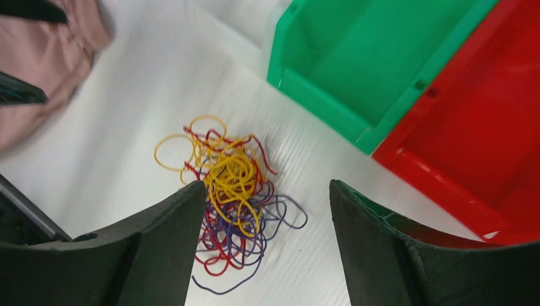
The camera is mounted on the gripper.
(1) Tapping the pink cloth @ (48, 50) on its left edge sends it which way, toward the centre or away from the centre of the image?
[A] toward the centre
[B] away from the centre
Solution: A
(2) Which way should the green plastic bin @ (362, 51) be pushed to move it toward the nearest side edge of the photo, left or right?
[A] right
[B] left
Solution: A
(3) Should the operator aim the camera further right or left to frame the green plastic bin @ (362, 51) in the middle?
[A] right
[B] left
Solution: A
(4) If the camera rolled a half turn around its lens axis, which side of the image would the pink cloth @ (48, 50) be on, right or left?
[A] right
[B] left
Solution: A
